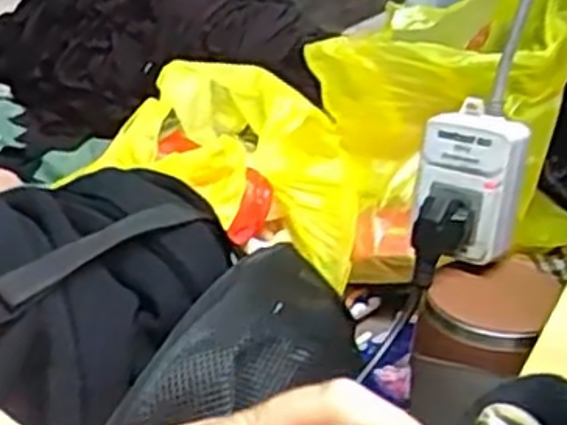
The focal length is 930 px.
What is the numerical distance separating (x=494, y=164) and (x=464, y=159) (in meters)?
0.018

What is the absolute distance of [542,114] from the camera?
692 millimetres

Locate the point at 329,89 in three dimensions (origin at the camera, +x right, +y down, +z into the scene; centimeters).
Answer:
(4.0, -10.7, 82.1)

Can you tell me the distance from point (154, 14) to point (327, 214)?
1.678 metres

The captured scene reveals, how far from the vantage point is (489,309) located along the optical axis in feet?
1.960

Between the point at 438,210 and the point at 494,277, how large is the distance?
66 millimetres

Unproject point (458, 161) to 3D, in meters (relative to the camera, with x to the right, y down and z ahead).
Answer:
(0.109, -0.032, 0.588)

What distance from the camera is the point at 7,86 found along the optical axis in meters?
2.520

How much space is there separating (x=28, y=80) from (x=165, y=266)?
1.941 m

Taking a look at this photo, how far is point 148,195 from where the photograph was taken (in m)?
0.692

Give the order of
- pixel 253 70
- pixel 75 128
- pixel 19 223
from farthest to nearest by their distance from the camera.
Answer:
pixel 75 128
pixel 253 70
pixel 19 223

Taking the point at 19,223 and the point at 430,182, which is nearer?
the point at 430,182

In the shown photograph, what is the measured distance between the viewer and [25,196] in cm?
68.5

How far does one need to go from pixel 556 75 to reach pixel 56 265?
14.76 inches

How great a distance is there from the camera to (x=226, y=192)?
753 millimetres

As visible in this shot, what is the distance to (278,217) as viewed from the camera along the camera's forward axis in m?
0.772

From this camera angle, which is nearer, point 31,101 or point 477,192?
point 477,192

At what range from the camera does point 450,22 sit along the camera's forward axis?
81.0 centimetres

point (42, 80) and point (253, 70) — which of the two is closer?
point (253, 70)

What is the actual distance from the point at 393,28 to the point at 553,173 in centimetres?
18.2

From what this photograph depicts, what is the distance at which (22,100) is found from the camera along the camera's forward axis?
2452 millimetres

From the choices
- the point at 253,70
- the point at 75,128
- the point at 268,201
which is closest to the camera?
the point at 268,201

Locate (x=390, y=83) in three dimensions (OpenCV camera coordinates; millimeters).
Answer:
(85, -104, 758)
